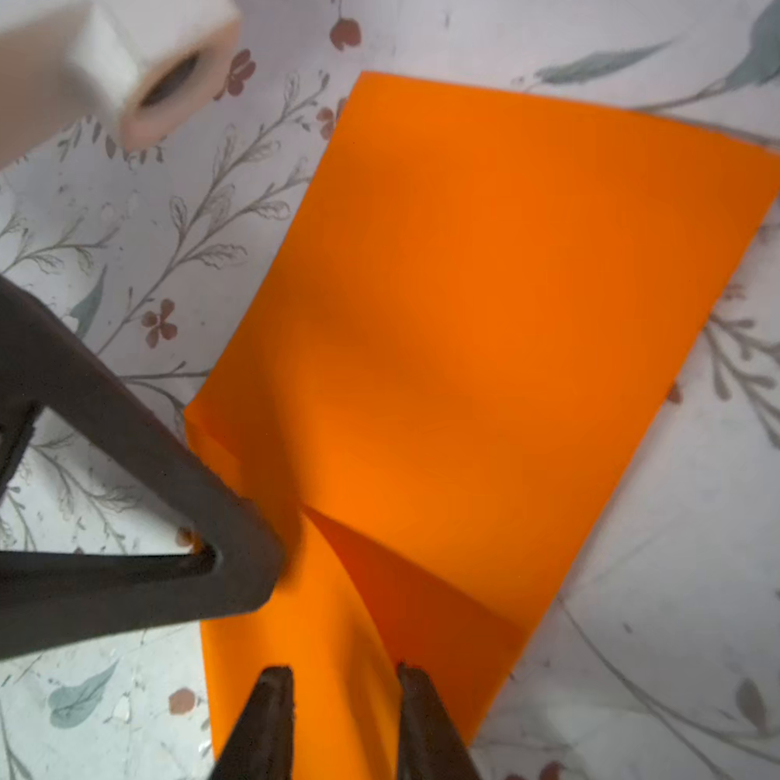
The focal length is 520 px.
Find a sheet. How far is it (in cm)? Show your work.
Pixel: (474, 310)
Edges: (226, 350), (583, 544)
Apparent size = sqrt((583 - 226)^2 + (544 - 350)^2) = 406 px
Actual size: about 9.8 cm
Depth = focal length * actual size / apparent size = 520 * 9.8 / 406 = 12.6 cm
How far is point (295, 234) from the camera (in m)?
0.14
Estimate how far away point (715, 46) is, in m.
0.11
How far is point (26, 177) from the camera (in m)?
0.20
